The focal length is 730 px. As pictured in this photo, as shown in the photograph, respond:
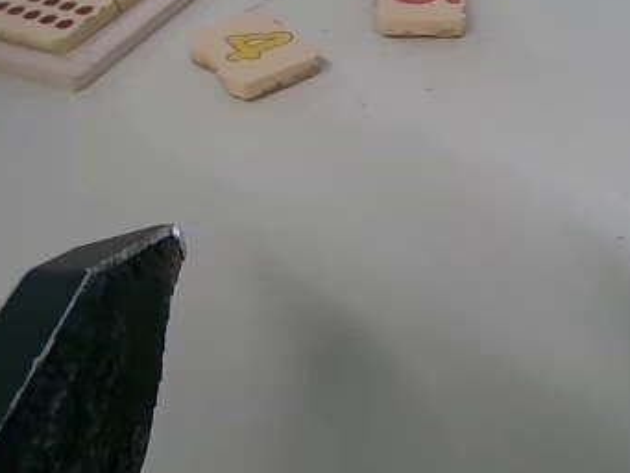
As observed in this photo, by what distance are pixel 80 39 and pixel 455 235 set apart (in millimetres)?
131

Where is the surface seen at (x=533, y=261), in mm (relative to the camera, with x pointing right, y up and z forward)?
(45, -5, 145)

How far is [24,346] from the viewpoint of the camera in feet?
0.22

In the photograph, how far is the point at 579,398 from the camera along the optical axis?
122 millimetres

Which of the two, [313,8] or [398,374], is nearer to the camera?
[398,374]

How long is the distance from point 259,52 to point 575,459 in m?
0.13

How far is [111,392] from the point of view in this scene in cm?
7.8

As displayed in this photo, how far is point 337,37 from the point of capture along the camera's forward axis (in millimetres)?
210

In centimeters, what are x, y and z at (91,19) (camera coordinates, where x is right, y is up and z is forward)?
(-6.8, 6.6, 21.6)

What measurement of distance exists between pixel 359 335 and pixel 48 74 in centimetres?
12.4

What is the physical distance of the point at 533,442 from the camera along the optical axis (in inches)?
4.67

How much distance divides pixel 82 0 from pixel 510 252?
0.16 m

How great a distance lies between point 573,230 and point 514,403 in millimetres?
45

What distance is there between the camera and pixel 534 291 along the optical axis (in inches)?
5.51

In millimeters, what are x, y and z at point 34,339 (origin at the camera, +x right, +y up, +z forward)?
(-26, -9, 67)

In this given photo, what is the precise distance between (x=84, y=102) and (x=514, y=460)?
14.4cm

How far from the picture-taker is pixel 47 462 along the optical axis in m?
0.07

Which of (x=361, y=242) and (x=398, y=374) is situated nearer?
(x=398, y=374)

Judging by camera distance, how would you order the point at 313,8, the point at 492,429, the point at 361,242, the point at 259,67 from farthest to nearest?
the point at 313,8
the point at 259,67
the point at 361,242
the point at 492,429

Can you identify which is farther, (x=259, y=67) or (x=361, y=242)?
(x=259, y=67)

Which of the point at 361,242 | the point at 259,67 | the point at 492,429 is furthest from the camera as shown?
the point at 259,67

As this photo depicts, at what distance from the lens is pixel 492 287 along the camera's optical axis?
0.464 ft

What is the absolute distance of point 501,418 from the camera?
0.12m
